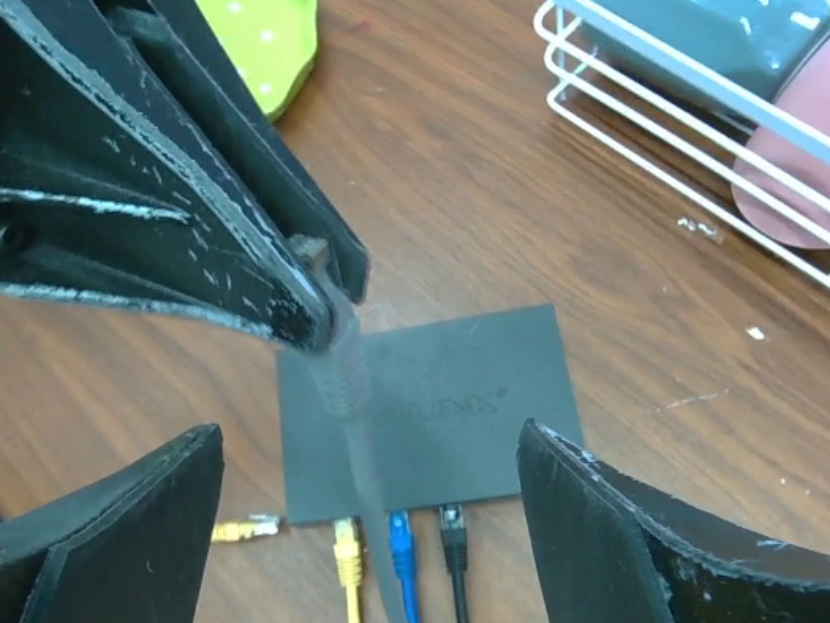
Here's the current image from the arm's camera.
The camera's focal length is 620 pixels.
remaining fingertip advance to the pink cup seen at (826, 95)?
17.6 cm

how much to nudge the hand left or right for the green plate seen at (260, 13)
8.4 cm left

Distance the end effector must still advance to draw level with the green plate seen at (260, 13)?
41.7 cm

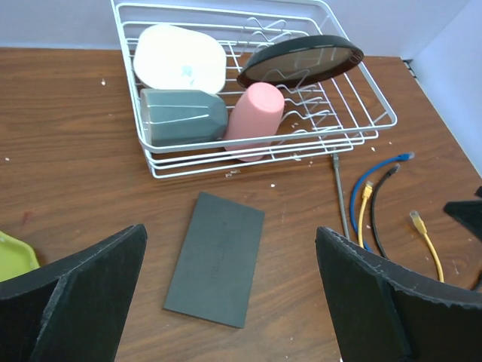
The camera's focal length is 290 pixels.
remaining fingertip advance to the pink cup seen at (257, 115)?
24.4 cm

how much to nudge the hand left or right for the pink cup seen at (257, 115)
2.5 cm right

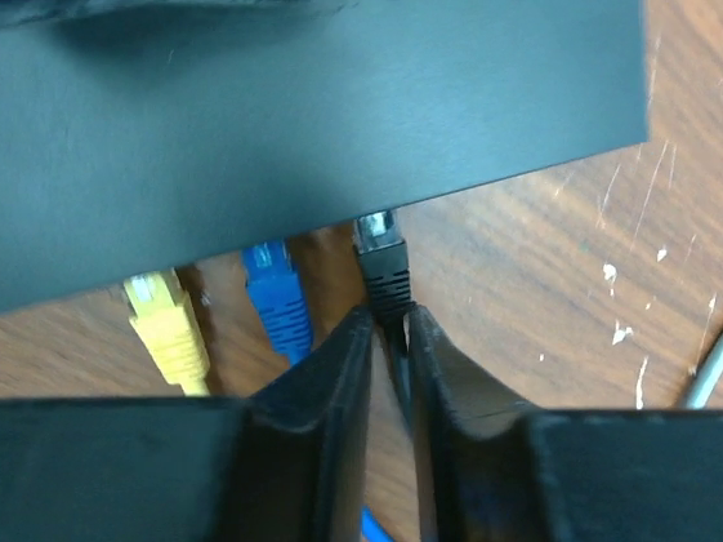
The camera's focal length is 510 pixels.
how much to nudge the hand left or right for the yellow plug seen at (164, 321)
5.5 cm left

